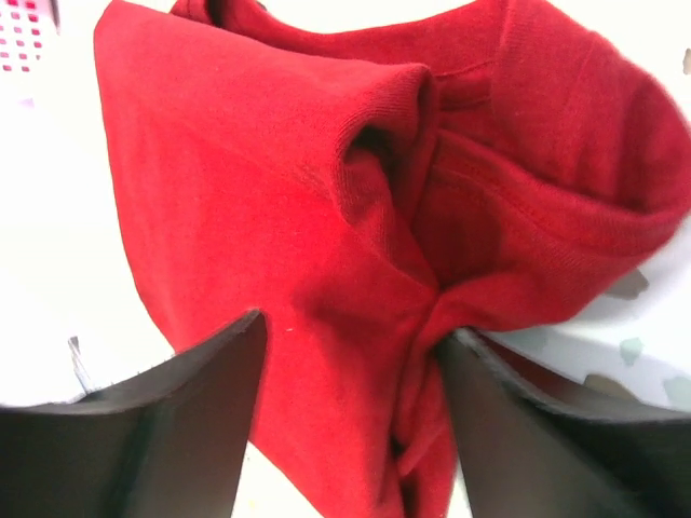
measured depth of the surface at 437,209 - 0.126 m
farther from camera (the surface at 406,392 vs the surface at 179,435) - the surface at 406,392
the surface at 567,383 depth - 0.083 m
